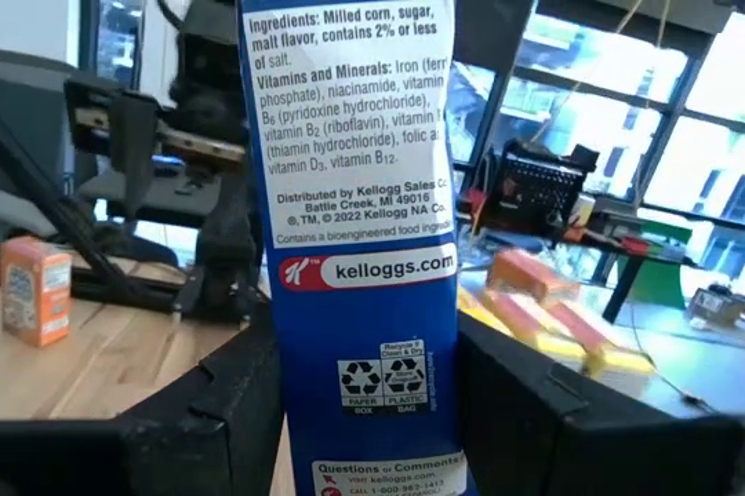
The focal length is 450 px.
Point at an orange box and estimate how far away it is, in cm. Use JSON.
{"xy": [33, 263], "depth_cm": 53.1}
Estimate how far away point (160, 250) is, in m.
0.927
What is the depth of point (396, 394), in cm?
8.8
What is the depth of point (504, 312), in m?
0.292
